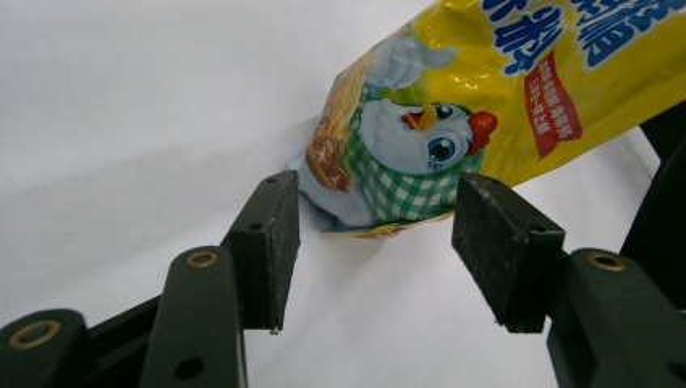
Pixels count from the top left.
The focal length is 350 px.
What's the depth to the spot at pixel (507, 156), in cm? 10.7 centimetres
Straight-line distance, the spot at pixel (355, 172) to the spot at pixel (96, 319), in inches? 4.4 inches
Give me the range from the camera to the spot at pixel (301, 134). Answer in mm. 198 millimetres
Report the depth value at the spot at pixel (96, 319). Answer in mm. 123 millimetres
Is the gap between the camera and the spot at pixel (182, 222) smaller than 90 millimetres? No
